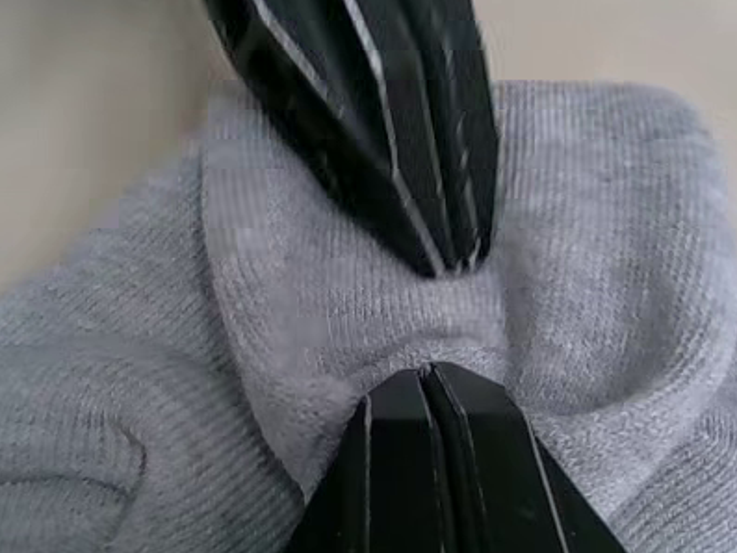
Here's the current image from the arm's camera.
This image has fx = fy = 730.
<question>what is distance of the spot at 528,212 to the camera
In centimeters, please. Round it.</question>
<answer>Approximately 11 cm.</answer>
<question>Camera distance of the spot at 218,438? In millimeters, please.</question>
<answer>The spot at 218,438 sits about 89 mm away.</answer>
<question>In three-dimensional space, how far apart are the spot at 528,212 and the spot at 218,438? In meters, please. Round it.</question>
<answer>They're about 0.06 m apart.</answer>
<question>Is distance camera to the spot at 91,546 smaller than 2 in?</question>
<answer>No.</answer>
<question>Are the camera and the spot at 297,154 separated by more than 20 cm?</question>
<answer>No.</answer>
